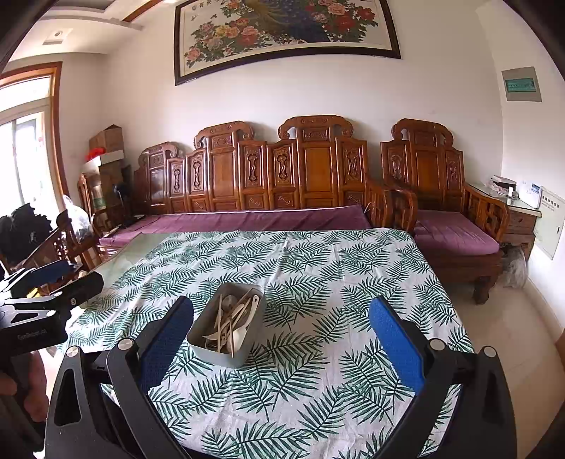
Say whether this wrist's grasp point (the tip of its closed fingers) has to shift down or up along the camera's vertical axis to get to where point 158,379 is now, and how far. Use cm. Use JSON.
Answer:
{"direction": "down", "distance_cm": 2.5}

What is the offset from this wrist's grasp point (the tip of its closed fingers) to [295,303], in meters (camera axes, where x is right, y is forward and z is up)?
(0.035, 0.394, -0.125)

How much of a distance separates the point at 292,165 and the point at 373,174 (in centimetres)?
57.9

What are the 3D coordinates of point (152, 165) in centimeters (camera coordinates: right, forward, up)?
(-119.9, 168.7, 67.6)

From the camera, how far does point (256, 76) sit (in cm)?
128.6

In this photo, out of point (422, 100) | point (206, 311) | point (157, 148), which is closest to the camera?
point (206, 311)

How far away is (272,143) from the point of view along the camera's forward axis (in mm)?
1443

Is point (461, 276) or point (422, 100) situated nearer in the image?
point (461, 276)

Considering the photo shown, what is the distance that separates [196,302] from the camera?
1.798ft

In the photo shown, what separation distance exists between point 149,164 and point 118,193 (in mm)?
403

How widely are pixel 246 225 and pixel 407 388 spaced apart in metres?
1.178

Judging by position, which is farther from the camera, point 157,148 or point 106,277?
point 157,148

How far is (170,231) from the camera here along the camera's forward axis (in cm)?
134.6

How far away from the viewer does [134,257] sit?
0.812 m

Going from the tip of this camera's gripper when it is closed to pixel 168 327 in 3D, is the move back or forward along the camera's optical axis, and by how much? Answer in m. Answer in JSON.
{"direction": "back", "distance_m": 0.044}

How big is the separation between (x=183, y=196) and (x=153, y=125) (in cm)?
79.6

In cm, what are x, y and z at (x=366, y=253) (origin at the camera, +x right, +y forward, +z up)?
(28.6, 69.2, -5.1)

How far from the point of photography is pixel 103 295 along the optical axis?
1.856 feet

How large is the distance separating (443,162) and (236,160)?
1.539 m

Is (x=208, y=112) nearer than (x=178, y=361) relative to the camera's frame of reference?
No

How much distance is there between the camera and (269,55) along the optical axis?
1174 mm

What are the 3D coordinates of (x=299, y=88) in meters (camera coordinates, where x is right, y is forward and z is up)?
(0.130, 1.278, 1.063)

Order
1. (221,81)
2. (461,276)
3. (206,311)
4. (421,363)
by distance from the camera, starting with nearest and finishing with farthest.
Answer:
(421,363)
(206,311)
(461,276)
(221,81)

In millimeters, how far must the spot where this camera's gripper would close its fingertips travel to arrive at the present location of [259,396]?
302

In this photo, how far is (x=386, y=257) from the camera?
0.658m

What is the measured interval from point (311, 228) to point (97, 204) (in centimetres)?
194.9

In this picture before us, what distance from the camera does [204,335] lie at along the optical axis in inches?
16.88
